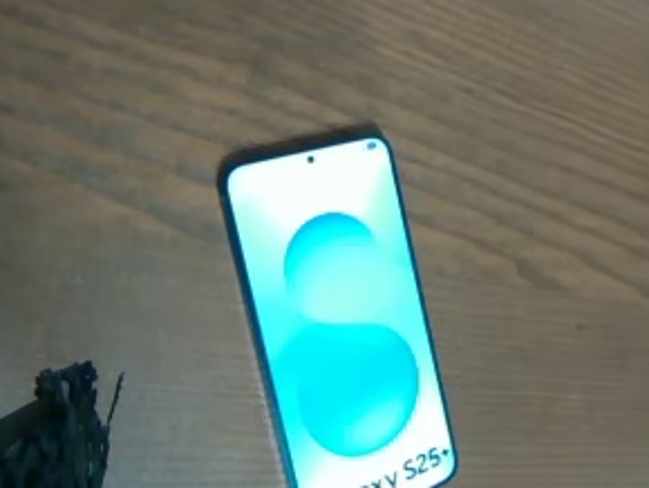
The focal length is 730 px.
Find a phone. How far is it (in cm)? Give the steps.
Position in the image: (314, 204)
Edges: (257, 353), (425, 315)
Span in the image = √((425 − 257)² + (353 − 315)²) = 172 px
Real span ≈ 7.4 cm
Depth = focal length × real span ÷ span in the image = 730 × 7.4 ÷ 172 = 31.4 cm
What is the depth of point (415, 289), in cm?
31.5
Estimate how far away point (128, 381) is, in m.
0.259
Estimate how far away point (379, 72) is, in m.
0.323
